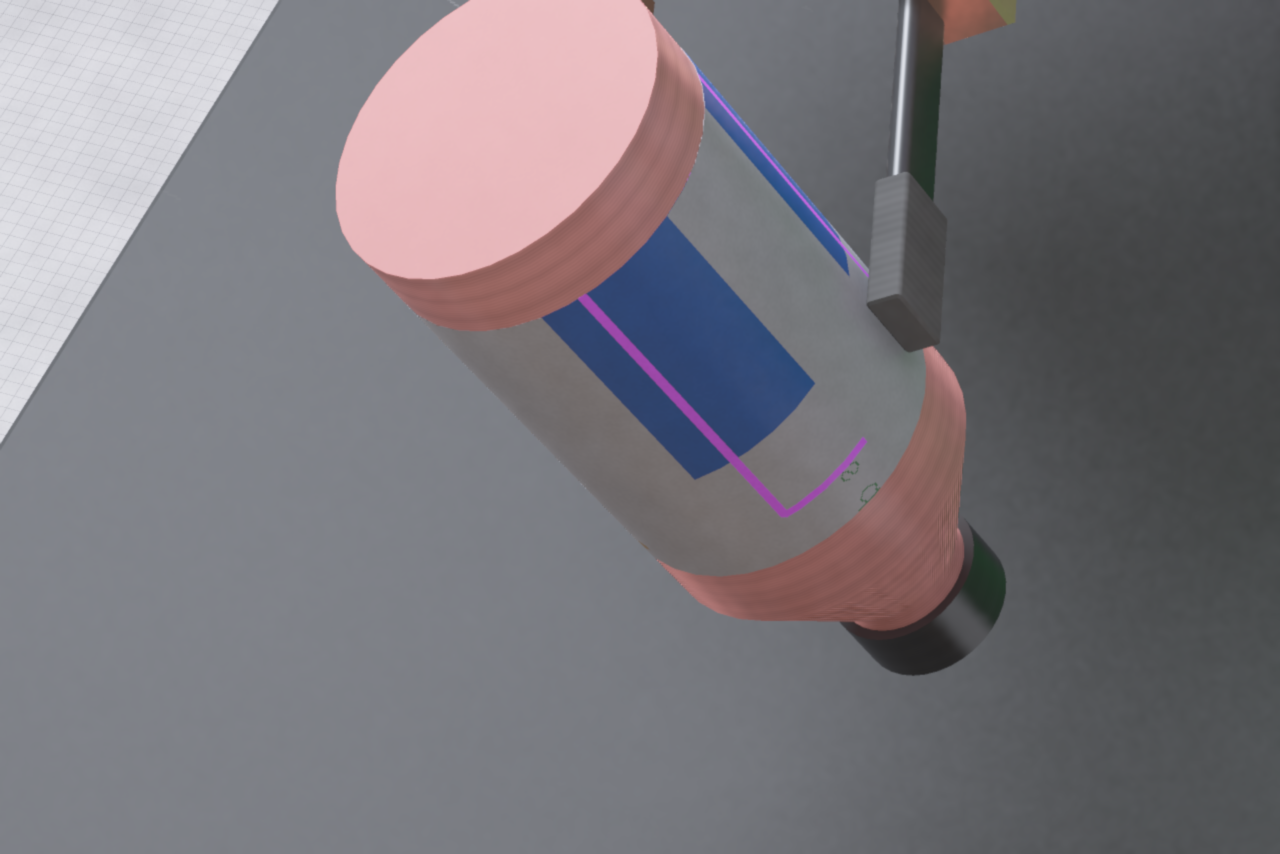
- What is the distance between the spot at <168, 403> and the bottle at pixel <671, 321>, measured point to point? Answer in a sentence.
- It comes to 12.9 inches.
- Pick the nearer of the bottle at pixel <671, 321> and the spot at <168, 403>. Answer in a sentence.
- That's the bottle at pixel <671, 321>.
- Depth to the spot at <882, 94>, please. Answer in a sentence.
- Its depth is about 43.1 inches.
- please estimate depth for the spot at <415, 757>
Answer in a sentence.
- I'd say 37.4 inches.
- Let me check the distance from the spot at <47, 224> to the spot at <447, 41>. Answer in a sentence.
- It's about 56.2 inches.
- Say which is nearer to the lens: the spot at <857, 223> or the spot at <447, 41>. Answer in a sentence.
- That's the spot at <447, 41>.
